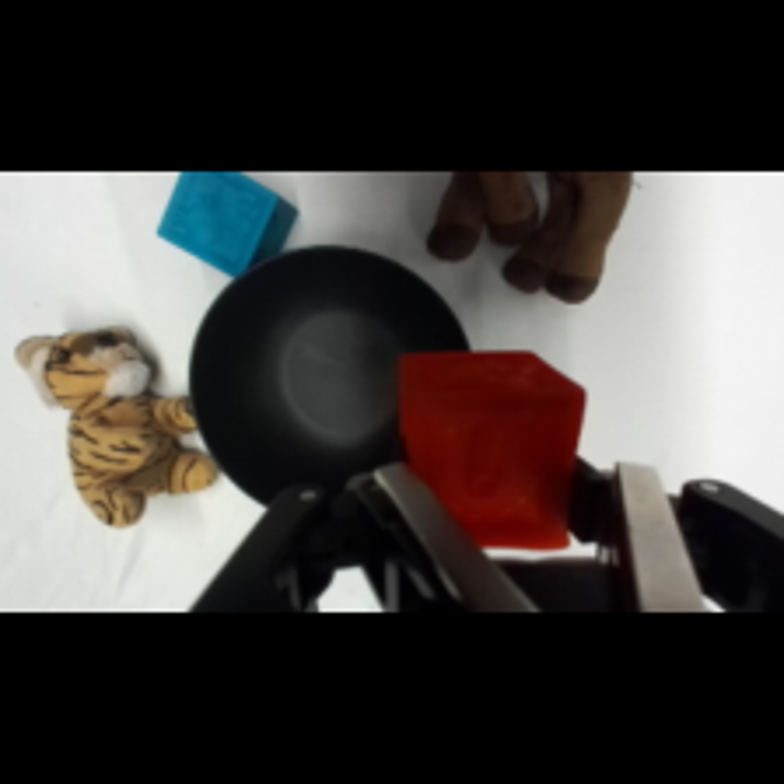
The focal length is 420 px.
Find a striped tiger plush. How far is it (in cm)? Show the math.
Position in the image: (127, 449)
Edges: (80, 332), (156, 494)
Size in the image = √((156 − 80)² + (494 − 332)²) = 179 px
True size ≈ 12.2 cm
Distance from the camera = focal length × true size ÷ size in the image = 420 × 12.2 ÷ 179 = 28.6 cm
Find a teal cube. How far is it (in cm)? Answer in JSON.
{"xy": [229, 222], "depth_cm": 24.7}
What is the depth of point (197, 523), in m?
0.347
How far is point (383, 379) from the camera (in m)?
0.313
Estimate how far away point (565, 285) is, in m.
0.266
